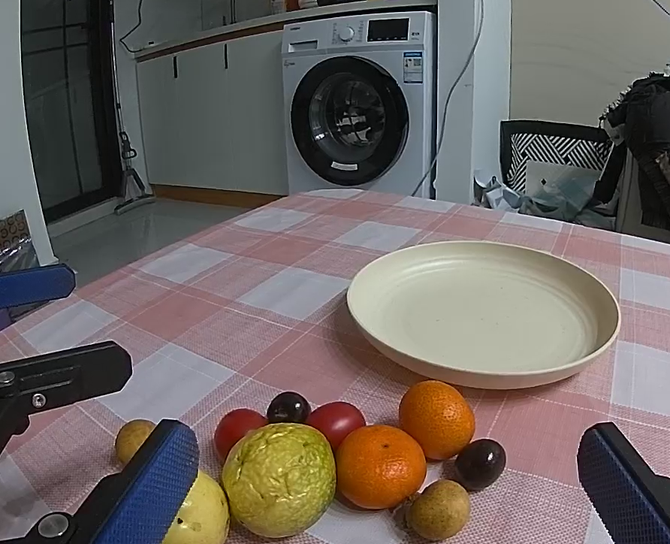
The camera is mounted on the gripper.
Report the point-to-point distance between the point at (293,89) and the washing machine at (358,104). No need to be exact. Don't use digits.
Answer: Twenty-six centimetres
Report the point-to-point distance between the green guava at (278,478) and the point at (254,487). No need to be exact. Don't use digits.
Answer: One centimetre
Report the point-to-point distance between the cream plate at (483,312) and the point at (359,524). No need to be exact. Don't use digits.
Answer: Twenty centimetres
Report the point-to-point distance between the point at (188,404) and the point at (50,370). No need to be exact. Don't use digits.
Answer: Fourteen centimetres
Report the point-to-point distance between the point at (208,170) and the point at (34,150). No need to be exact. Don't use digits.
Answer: Ninety-nine centimetres
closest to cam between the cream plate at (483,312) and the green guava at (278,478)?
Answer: The green guava
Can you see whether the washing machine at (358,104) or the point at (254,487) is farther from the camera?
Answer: The washing machine at (358,104)
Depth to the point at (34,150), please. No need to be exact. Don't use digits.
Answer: One hundred ninety-nine centimetres
